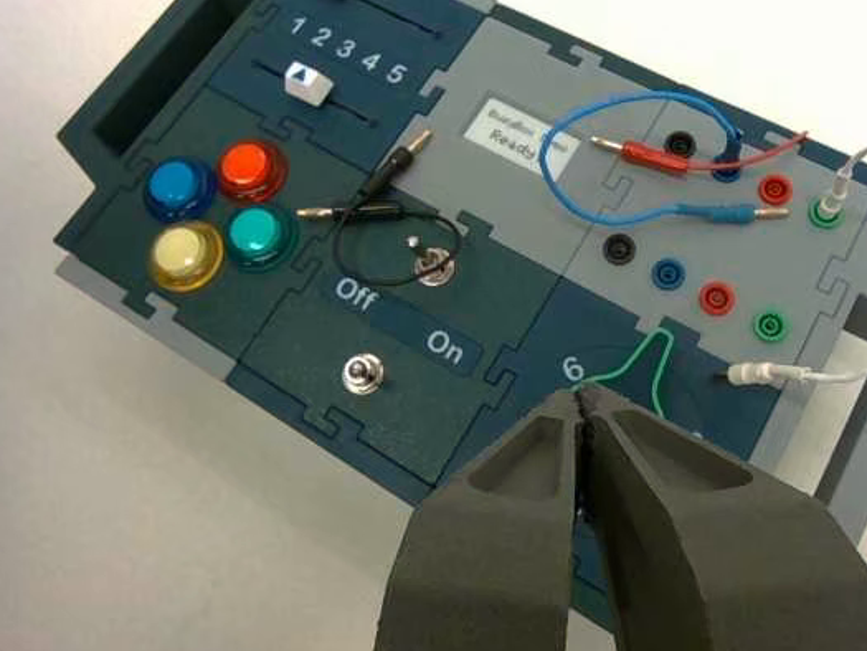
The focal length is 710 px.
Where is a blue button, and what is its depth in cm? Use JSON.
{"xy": [179, 195], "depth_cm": 30.9}
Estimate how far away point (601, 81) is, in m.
0.325
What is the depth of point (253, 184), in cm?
31.0
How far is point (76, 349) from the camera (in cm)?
38.9
